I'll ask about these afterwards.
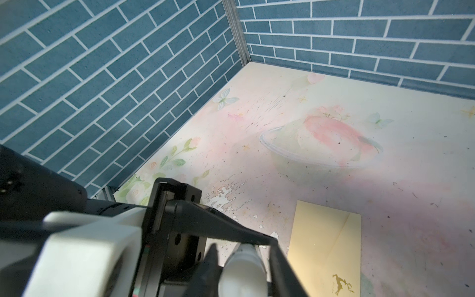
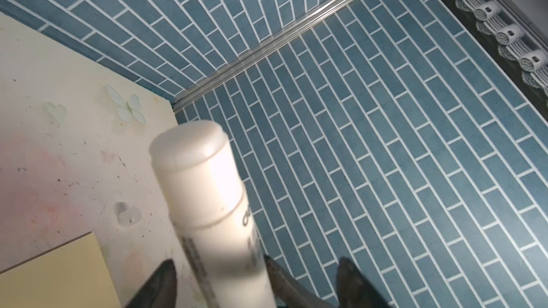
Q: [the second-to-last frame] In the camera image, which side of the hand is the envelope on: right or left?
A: right
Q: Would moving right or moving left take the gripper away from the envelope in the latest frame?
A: right
